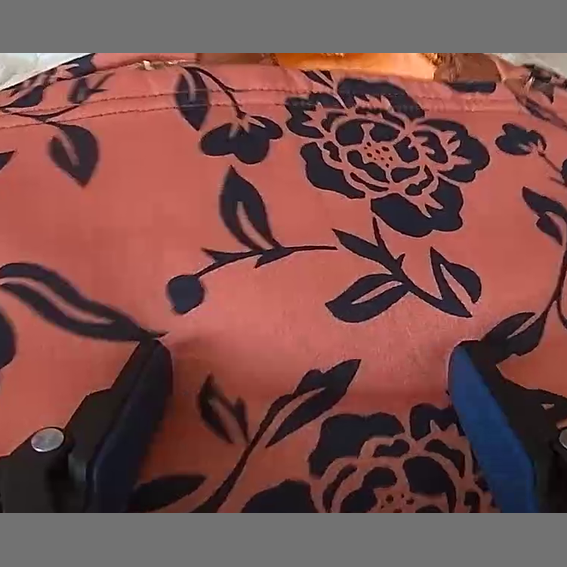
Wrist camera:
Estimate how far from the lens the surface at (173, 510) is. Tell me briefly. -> 104 mm from the camera.
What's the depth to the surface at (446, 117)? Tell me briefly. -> About 175 mm.
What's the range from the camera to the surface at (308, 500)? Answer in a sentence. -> It's roughly 109 mm from the lens.
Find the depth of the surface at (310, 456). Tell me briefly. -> Roughly 114 mm from the viewpoint.
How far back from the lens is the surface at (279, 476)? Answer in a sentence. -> Its depth is about 111 mm.
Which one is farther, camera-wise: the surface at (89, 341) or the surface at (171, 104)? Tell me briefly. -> Looks like the surface at (171, 104).
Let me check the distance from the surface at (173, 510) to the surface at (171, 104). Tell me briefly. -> Somewhere around 134 mm.
